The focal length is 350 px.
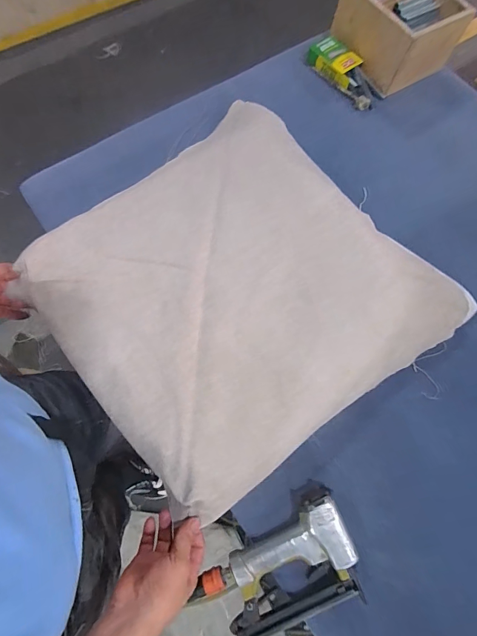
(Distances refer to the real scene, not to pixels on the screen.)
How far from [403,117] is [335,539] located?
32.98 inches

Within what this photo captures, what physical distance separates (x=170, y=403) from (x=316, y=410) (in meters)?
0.205

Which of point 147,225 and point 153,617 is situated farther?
point 147,225

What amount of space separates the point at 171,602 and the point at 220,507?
11.2 cm

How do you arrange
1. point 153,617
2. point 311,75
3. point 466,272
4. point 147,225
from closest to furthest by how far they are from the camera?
point 153,617 → point 147,225 → point 466,272 → point 311,75

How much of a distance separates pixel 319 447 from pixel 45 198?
698 mm

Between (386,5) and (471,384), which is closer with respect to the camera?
(471,384)

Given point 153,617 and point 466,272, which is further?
point 466,272

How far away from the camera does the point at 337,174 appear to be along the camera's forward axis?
28.11 inches

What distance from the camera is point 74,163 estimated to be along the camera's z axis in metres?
0.689

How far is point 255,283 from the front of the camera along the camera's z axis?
55.9cm

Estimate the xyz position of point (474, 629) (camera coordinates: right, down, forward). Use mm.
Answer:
(319, 421, 513)

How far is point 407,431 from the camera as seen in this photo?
594mm

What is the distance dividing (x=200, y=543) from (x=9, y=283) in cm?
49.9

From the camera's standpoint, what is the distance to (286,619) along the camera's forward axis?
49.0 centimetres

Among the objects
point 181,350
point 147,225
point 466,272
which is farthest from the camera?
point 466,272

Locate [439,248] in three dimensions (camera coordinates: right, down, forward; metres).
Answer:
(0.393, -0.139, 0.696)

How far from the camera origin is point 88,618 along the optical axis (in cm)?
45.6

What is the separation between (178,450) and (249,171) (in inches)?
18.60

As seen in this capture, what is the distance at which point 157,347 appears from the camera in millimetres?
517

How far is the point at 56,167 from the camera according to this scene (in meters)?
0.679

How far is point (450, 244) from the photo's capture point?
2.295 ft

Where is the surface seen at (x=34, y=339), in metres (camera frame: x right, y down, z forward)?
(-0.788, 0.081, 1.336)
